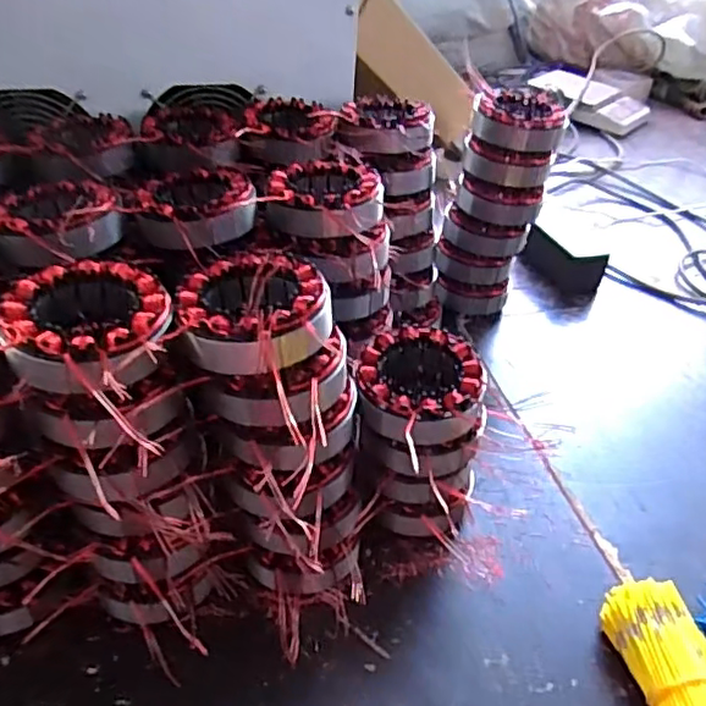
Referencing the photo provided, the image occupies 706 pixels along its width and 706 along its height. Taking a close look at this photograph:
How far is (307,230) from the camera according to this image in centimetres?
49.5

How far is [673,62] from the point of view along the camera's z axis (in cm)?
140.8

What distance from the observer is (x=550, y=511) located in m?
0.55

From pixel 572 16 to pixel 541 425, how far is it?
3.983ft

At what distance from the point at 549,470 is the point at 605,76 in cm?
111.9

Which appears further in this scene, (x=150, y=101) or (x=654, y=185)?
(x=654, y=185)

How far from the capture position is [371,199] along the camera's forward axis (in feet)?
1.64

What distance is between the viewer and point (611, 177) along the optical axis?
1113 mm

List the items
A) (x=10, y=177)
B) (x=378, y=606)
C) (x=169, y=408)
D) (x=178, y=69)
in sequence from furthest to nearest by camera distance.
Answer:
(x=178, y=69) → (x=10, y=177) → (x=378, y=606) → (x=169, y=408)

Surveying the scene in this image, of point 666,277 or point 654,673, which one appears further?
point 666,277

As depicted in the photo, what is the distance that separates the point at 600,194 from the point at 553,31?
2.192ft

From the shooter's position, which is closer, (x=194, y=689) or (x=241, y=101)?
(x=194, y=689)

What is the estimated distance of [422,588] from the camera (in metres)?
0.50

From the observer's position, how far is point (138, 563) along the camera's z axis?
426mm

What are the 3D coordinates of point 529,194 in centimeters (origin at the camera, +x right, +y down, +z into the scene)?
(17.5, -15.7, 67.7)

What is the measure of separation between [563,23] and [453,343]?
4.347ft

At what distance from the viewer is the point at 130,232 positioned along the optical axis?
0.49 metres

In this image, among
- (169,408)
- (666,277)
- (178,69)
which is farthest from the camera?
(666,277)

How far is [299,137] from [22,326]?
1.067 ft

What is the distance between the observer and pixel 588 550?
0.52 metres

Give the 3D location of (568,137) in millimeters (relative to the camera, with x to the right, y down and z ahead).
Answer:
(376, -376, 1187)

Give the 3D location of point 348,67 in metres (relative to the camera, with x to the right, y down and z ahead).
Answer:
(-0.004, -0.273, 0.652)

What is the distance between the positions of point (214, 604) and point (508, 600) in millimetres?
209
